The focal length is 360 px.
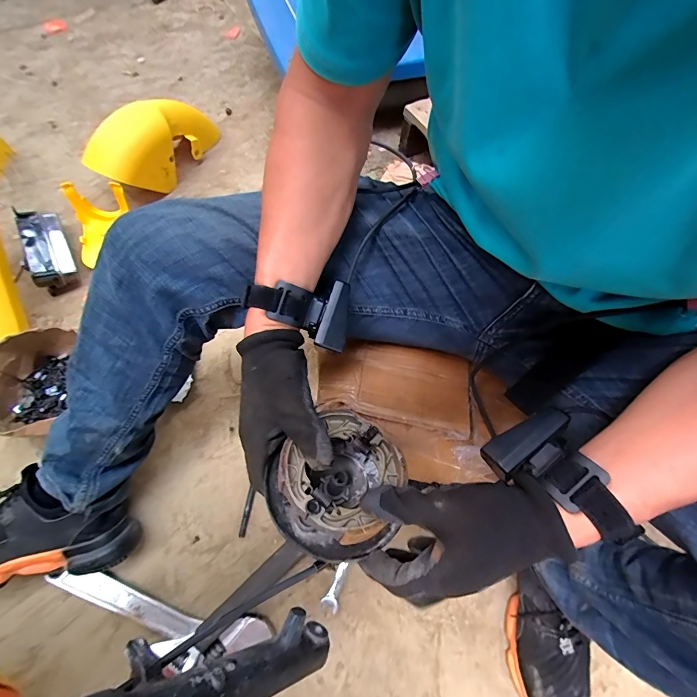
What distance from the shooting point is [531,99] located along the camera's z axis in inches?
7.70

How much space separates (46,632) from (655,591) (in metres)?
0.74

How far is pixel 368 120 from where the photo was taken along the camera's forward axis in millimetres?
325

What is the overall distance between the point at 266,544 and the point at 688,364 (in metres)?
0.56

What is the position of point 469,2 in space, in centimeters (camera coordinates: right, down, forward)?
(6.1, -17.5, 18.2)

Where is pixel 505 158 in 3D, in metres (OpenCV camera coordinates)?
(0.099, -0.120, 0.226)

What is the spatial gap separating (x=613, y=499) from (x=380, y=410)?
0.23 metres

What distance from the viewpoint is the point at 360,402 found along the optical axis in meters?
0.42

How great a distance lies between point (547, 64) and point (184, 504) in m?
0.67

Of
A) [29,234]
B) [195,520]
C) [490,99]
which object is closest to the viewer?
[490,99]

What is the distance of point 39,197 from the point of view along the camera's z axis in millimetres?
846

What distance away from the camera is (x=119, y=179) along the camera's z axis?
77.0 centimetres

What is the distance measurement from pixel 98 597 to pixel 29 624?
0.312ft

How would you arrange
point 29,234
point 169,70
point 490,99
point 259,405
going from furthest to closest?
point 169,70 → point 29,234 → point 259,405 → point 490,99

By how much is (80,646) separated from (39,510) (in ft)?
0.68

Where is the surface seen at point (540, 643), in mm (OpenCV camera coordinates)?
(247, 380, 462)

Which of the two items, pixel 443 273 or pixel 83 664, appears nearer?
pixel 443 273

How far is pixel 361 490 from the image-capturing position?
0.33m

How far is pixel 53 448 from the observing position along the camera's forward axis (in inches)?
17.60

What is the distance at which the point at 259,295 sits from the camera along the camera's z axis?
315mm

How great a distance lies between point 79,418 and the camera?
0.43 m

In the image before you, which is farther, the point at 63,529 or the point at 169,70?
the point at 169,70
